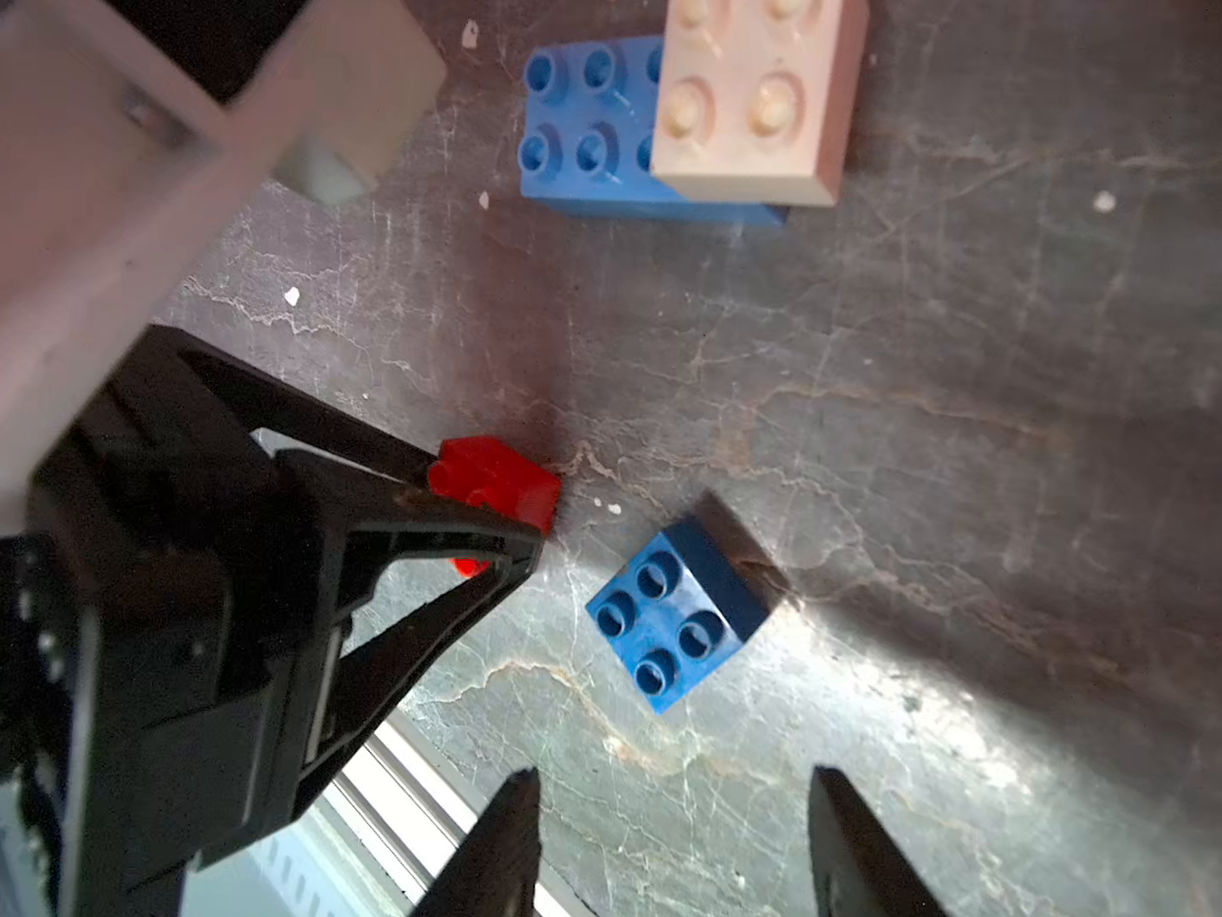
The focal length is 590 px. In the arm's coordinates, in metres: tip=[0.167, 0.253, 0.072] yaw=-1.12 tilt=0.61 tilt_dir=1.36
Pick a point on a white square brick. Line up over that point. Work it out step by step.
White square brick: pixel (765, 30)
Spot straight below the gripper: (787, 668)
Offset right in the picture ~ 0.007 m, after correcting for the viewing angle (in raw pixels, the point is left of the landing spot)
Offset up in the picture ~ 0.119 m
Picture right, in the arm's axes = (cos(yaw), sin(yaw)) = (cos(-1.12), sin(-1.12)) = (0.436, -0.900)
Picture up, in the arm's axes = (-sin(yaw), cos(yaw)) = (0.900, 0.436)
Move = offset right * picture right + offset up * picture up = 0.007 * (0.436, -0.900) + 0.119 * (0.900, 0.436) = (0.110, 0.046) m
Goal = tip + move = (0.167, 0.253) + (0.110, 0.046) = (0.277, 0.299) m
Distance to move = sqrt(0.110**2 + 0.046**2) = 0.119 m
Already lined up (within 0.02 m)? 0.119 >= 0.02, so no
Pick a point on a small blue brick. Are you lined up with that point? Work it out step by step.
Small blue brick: pixel (679, 612)
Spot straight below the gripper: (787, 668)
Offset right in the picture ~ -0.021 m
Offset up in the picture ~ 0.017 m
Picture right, in the arm's axes = (cos(yaw), sin(yaw)) = (cos(-1.12), sin(-1.12)) = (0.436, -0.900)
Picture up, in the arm's axes = (-sin(yaw), cos(yaw)) = (0.900, 0.436)
Move = offset right * picture right + offset up * picture up = -0.021 * (0.436, -0.900) + 0.017 * (0.900, 0.436) = (0.006, 0.026) m
Goal = tip + move = (0.167, 0.253) + (0.006, 0.026) = (0.173, 0.279) m
Distance to move = sqrt(0.006**2 + 0.026**2) = 0.027 m
Lined up (within 0.02 m)? 0.027 >= 0.02, so no
